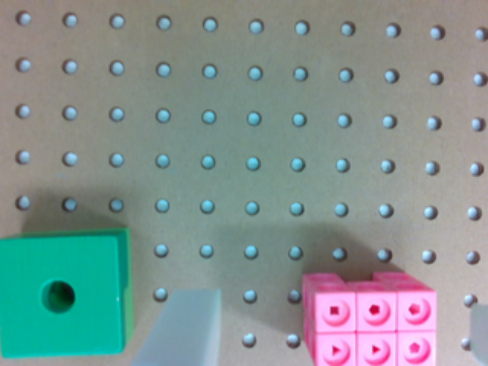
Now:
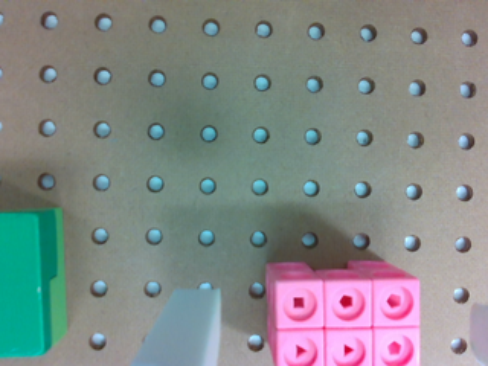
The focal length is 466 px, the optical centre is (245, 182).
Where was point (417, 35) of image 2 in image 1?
[434, 77]
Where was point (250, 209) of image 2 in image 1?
[289, 228]
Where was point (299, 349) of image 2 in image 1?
[335, 349]
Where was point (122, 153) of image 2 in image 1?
[180, 180]
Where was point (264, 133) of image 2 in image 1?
[301, 163]
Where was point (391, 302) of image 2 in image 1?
[412, 310]
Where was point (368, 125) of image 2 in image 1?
[391, 155]
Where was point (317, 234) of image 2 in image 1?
[347, 248]
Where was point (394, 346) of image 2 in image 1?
[414, 346]
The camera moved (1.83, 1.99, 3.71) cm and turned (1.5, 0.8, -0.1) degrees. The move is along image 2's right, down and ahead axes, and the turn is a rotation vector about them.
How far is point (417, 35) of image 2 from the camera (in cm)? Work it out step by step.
Match in image 1: (434, 77)
Lens distortion: small
Corrected for the turn = (434, 77) rotated by (-1.5, -0.8, 0.1) degrees = (426, 91)
Parallax in y = 91 - 35 = 56 px
Pixels from centre = 91 - 182 = -91 px
Depth = (focal length * move down - pixels from centre * move ahead) / parallax = (466 * 1.99 - (-91) * 3.71) / 56 = (927.34 - (-337.61)) / 56 = 1264.95 / 56 = 22.6 cm
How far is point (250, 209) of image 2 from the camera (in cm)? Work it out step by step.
Match in image 1: (289, 228)
Lens distortion: small
Corrected for the turn = (289, 228) rotated by (-1.5, -0.8, 0.1) degrees = (282, 240)
Parallax in x = 282 - 250 = 32 px
Pixels from centre = 282 - 245 = 37 px
Depth = (focal length * move right - pixels from centre * move ahead) / parallax = (466 * 1.83 - 37 * 3.71) / 32 = (852.78 - 137.27) / 32 = 715.51 / 32 = 22.4 cm
